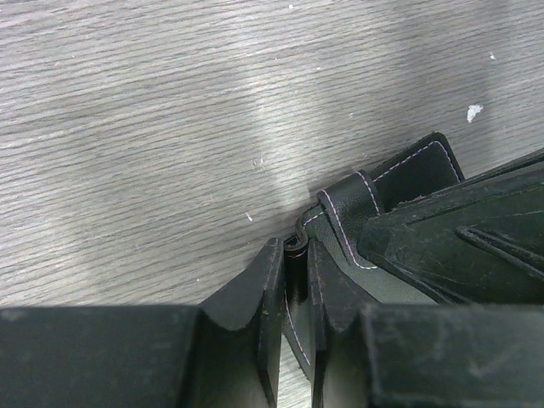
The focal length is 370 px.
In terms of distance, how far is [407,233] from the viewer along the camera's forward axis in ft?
0.382

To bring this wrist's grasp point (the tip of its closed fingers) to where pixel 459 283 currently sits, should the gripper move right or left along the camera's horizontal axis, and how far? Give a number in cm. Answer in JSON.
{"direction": "right", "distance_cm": 5.0}

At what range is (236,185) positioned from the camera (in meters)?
0.150

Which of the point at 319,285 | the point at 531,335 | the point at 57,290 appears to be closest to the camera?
the point at 531,335

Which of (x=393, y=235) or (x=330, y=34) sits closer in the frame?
(x=393, y=235)

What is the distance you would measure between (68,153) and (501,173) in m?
0.147

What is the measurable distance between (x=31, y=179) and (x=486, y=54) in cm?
19.8

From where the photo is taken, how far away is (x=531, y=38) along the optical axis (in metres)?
0.168

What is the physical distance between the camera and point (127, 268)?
14.6cm

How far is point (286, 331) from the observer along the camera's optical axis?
0.504 feet

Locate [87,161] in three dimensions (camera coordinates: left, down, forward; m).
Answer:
(0.067, -0.015, 0.139)

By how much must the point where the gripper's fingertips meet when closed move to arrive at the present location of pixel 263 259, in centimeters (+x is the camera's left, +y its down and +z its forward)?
(1.1, -0.1, -2.8)

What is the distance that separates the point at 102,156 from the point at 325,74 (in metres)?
0.093

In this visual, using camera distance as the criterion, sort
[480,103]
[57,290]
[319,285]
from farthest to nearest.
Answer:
[480,103]
[57,290]
[319,285]

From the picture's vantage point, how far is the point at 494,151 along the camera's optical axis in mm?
172

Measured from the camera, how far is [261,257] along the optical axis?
124 millimetres

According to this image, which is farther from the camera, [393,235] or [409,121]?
[409,121]

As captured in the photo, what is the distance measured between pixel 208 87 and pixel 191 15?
26mm

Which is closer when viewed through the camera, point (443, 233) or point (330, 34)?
point (443, 233)

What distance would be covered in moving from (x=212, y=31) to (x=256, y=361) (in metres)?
0.121

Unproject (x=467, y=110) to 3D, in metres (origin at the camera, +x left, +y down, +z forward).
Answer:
(-0.093, -0.044, 0.166)

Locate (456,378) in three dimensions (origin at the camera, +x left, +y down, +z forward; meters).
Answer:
(-0.015, 0.014, 0.029)

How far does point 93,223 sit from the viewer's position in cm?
14.2

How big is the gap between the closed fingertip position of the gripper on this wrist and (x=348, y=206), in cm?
2.9

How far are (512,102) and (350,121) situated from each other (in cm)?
8.7

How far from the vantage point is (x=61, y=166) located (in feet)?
0.450

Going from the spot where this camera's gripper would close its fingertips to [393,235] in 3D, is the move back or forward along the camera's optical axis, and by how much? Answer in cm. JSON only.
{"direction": "back", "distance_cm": 3.0}
